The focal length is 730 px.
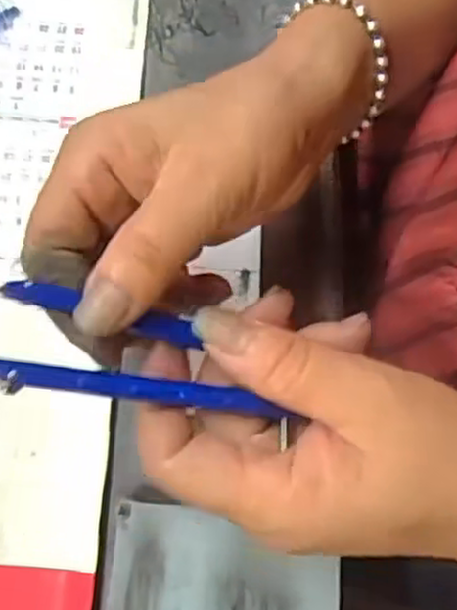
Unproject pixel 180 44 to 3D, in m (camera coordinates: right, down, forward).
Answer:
(-0.025, -0.134, 0.363)

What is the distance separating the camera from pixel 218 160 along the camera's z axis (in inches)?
8.86

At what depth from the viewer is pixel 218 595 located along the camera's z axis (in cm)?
29.8

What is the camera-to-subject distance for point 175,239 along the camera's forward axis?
21.9 cm

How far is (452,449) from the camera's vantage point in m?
0.222

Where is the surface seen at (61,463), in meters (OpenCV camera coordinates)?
(-0.072, 0.067, 0.312)

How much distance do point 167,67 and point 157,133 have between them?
14.5cm

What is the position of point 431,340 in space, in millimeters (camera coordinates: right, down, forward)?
(80, 13, 301)

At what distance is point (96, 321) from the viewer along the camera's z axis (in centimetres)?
21.5

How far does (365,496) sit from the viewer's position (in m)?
0.212

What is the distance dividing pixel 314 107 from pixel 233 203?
0.049 meters

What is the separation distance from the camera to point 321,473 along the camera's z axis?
21.6 centimetres

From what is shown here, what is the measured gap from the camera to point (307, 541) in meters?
0.219

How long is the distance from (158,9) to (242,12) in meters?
0.044

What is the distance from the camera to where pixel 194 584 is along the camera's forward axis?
0.978 ft
